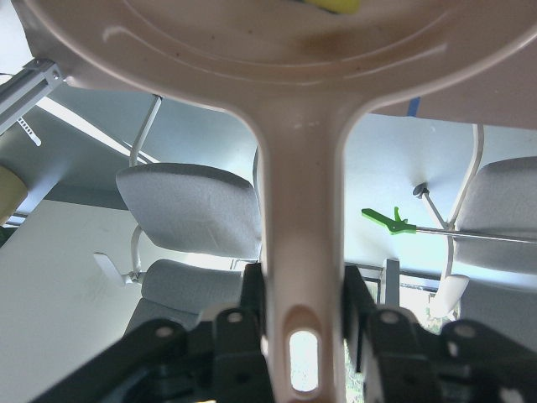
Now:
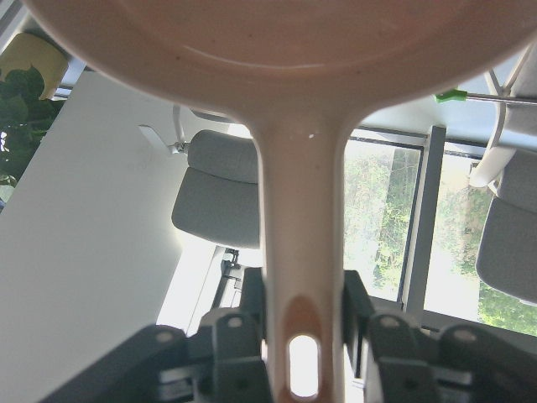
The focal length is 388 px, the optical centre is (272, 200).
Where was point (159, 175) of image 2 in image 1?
[107, 307]
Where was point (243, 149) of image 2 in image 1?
[202, 279]
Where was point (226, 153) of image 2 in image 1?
[183, 283]
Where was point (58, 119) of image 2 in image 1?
[5, 246]
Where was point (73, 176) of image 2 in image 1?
[9, 308]
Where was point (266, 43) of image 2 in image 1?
moved
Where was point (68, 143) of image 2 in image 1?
[11, 271]
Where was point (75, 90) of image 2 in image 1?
[28, 218]
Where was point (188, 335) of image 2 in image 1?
on the gripper
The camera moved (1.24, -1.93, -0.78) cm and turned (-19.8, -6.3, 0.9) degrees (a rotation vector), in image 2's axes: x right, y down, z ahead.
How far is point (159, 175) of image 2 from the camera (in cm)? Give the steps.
Match in image 1: (107, 307)
Lens distortion: small
With the camera's turn undone = (107, 307) rotated by (19.8, 6.3, -0.9) degrees = (161, 171)
Disparity in y = 171 - 175 = -4 px, too small to triangulate
Depth ≈ 201.5 cm
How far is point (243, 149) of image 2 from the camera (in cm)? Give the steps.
Match in image 1: (202, 279)
Lens distortion: small
With the camera's turn undone = (202, 279) rotated by (19.8, 6.3, -0.9) degrees = (246, 144)
Disparity in y = 144 - 149 = -5 px, too small to triangulate
Depth ≈ 149.1 cm
